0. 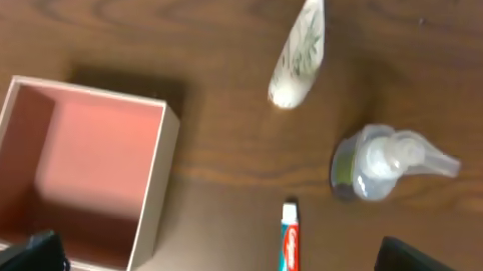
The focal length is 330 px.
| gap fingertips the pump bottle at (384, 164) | 9.7 inches |
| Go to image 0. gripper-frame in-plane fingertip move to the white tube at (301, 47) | 2.8 inches to the right, then 1.1 inches up |
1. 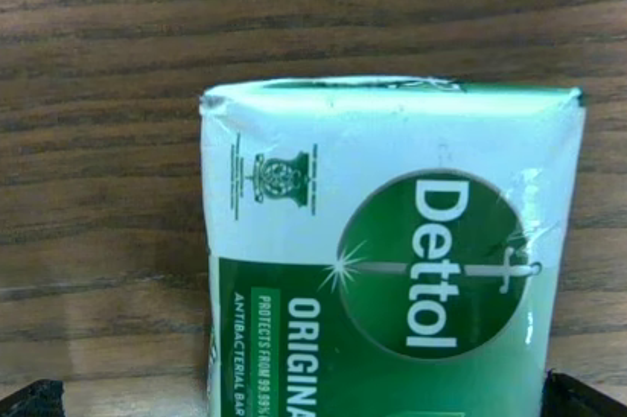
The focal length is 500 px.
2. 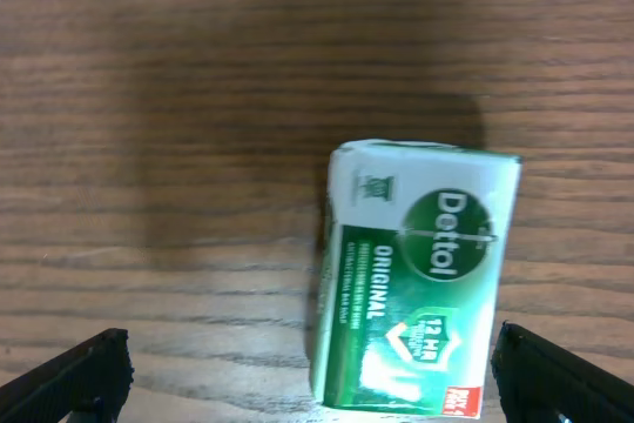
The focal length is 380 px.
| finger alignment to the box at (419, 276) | 1.4 inches to the right, then 0.2 inches up |
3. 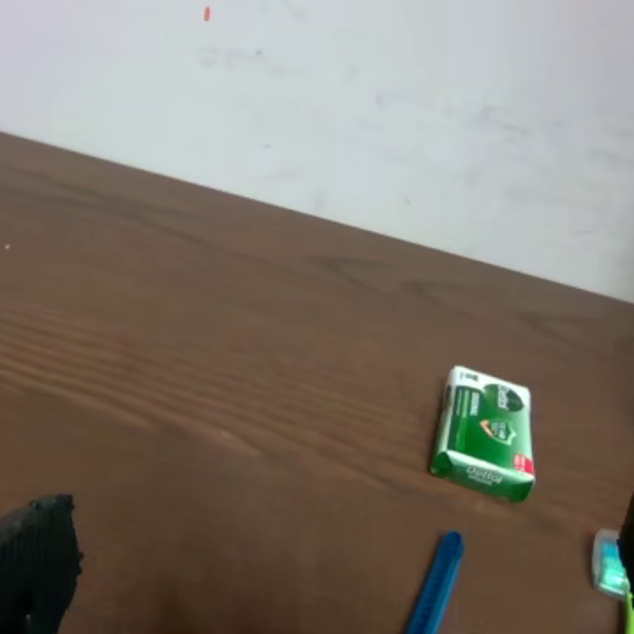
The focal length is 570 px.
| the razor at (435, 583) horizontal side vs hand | right |
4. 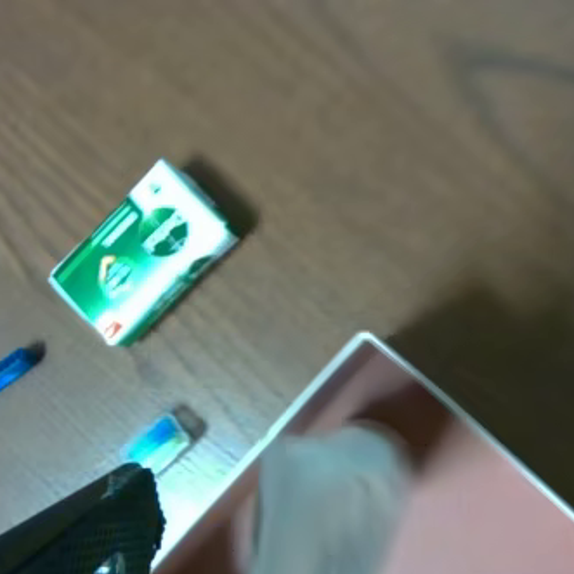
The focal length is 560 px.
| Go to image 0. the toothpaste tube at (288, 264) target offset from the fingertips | 3.4 inches to the right, then 9.1 inches down, then 8.9 inches forward |
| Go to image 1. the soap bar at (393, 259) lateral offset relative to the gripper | 0.6 inches to the right |
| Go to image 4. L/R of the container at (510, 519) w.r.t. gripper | right |
